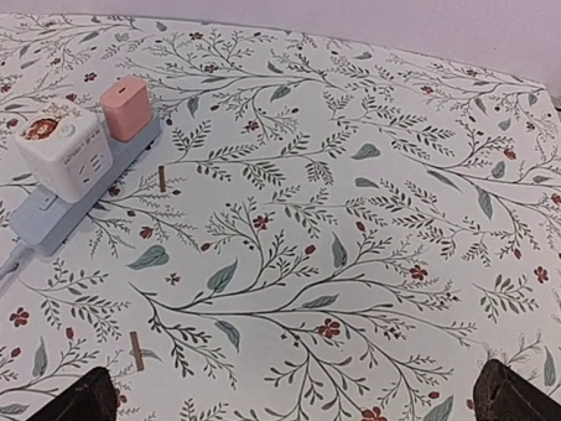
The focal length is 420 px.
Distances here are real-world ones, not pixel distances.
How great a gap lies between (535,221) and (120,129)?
0.406 metres

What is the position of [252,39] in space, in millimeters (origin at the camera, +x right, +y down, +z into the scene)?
(-37, -218, 507)

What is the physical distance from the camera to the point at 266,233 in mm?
350

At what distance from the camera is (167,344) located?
29.1 cm

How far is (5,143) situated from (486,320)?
1.633 ft

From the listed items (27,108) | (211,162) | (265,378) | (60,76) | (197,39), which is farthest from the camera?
(197,39)

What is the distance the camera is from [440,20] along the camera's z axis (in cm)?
47.2

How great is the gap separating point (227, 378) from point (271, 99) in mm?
289

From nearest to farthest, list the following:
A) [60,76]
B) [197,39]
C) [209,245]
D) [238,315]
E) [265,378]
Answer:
1. [265,378]
2. [238,315]
3. [209,245]
4. [60,76]
5. [197,39]

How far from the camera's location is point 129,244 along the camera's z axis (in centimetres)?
33.5

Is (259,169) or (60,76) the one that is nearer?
(259,169)

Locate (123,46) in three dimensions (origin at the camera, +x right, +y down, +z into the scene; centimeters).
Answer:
(-20.4, -20.7, 48.8)

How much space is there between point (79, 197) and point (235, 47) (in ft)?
0.927

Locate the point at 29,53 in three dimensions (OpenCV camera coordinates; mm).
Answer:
(-344, -205, 476)

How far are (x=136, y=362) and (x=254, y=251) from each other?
12.7 cm

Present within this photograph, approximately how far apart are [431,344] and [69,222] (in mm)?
307

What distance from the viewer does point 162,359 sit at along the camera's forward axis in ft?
0.931

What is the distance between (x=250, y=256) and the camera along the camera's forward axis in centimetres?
33.6

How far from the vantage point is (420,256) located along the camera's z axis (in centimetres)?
34.5

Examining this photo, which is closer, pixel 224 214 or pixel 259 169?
pixel 224 214

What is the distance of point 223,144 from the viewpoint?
40.2 cm

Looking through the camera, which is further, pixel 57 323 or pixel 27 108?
pixel 27 108

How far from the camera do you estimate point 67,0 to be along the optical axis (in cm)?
51.6
